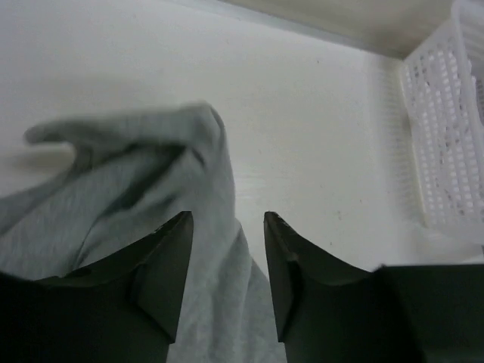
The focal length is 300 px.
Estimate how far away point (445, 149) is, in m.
0.409
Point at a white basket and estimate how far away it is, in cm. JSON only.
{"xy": [442, 73], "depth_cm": 40.9}
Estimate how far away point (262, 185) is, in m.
0.329
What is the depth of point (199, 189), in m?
0.286
